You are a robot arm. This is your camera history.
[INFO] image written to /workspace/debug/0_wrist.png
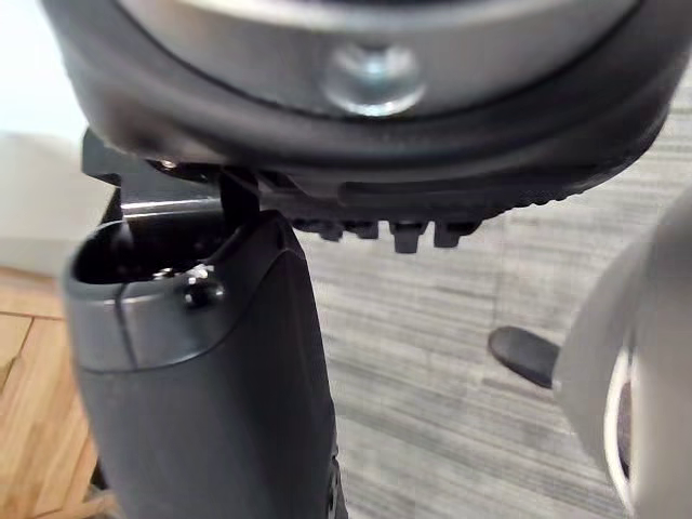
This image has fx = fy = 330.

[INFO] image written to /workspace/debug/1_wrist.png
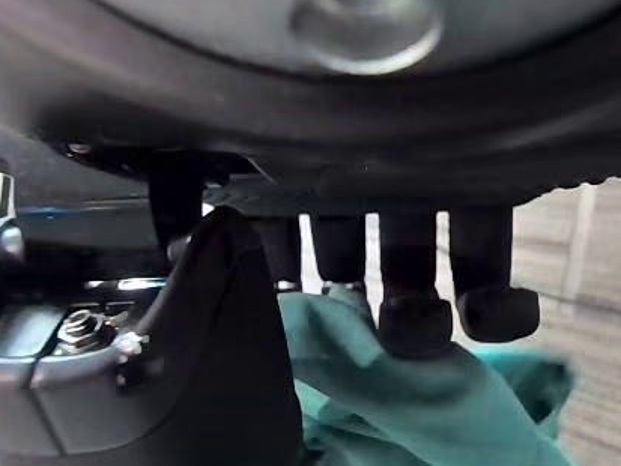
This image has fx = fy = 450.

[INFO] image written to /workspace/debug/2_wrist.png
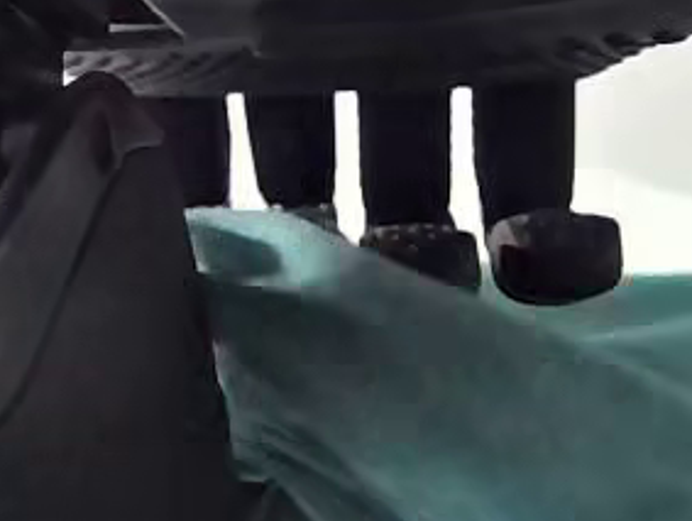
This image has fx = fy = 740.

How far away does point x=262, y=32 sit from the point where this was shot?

71 millimeters

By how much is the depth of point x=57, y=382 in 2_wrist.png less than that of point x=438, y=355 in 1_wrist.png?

48 millimeters

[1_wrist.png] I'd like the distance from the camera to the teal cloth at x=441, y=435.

102 millimeters

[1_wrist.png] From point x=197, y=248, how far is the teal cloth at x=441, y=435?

76 millimeters

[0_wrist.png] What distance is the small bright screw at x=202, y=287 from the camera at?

48 millimeters

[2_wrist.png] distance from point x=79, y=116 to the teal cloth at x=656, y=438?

72 millimeters

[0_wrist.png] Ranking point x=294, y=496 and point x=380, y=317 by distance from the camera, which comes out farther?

Point x=380, y=317

